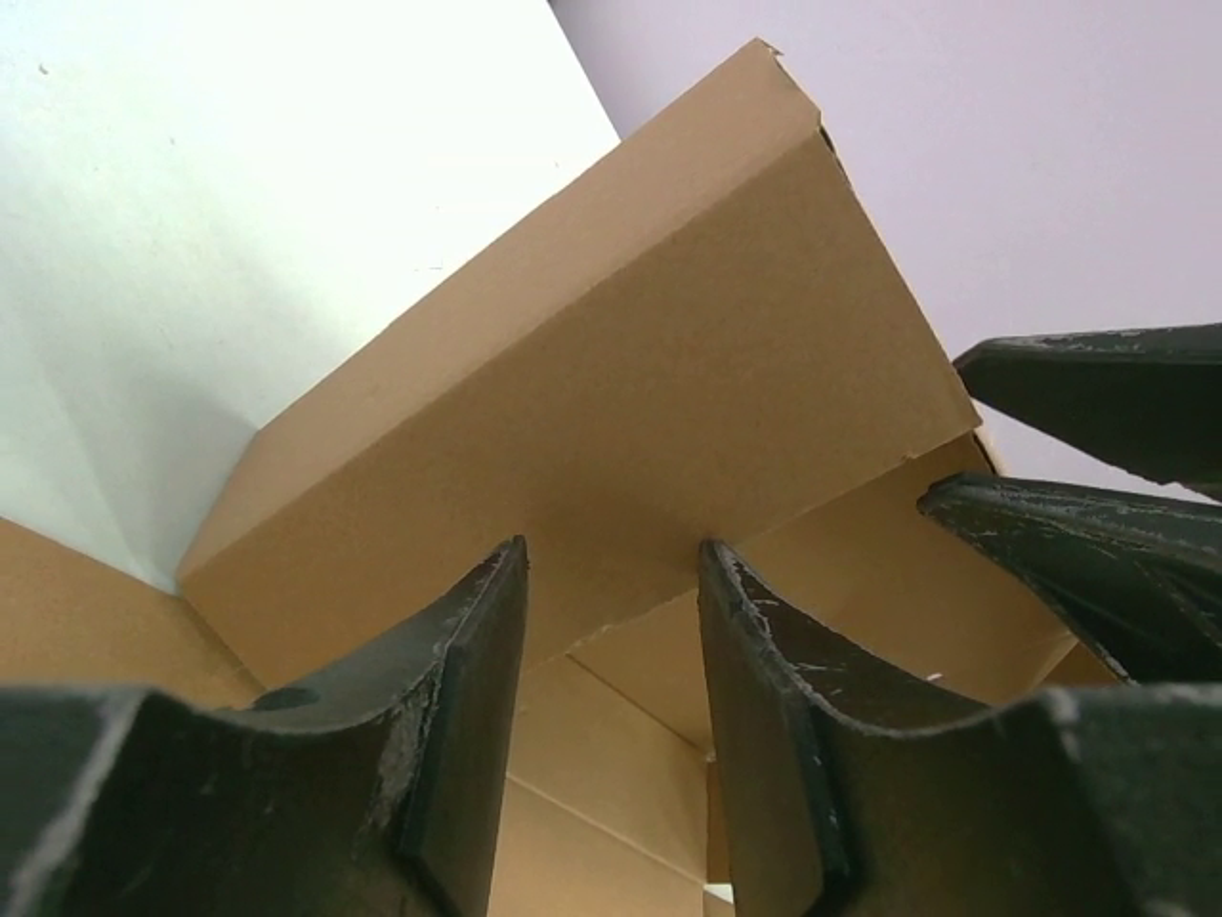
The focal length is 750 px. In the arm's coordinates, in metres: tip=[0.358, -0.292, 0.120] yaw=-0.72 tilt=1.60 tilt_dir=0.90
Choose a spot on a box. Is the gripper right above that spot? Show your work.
Box: pixel (694, 354)
Where the gripper would land: (270, 710)
Gap right in the picture ≈ -0.016 m (measured parallel to the ground, though from here the point appears right of the landing spot)
Gap up in the picture ≈ 0.022 m
Picture right, in the arm's axes = (cos(yaw), sin(yaw)) = (cos(-0.72), sin(-0.72)) = (0.752, -0.659)
Picture up, in the arm's axes = (-sin(yaw), cos(yaw)) = (0.659, 0.752)
Move = gap right × picture right + gap up × picture up = -0.016 × (0.752, -0.659) + 0.022 × (0.659, 0.752) = (0.002, 0.027) m
New position = tip + move = (0.358, -0.292) + (0.002, 0.027) = (0.360, -0.265) m
Length of the move = √(0.002² + 0.027²) = 0.027 m
Lined up (within 0.02 m)? 0.027 ≥ 0.02, so no
